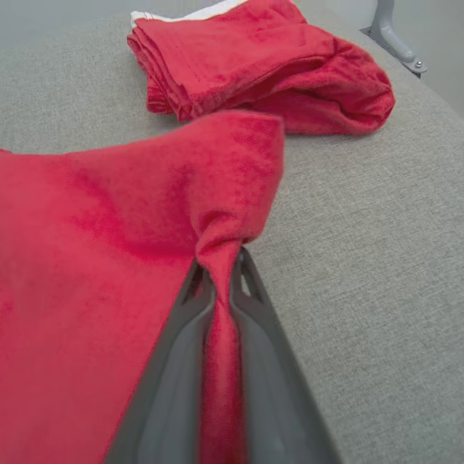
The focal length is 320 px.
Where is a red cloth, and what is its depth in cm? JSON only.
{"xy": [248, 58], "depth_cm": 18.6}
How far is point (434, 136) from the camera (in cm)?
21.2
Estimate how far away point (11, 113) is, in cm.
25.0
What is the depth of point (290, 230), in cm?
18.5
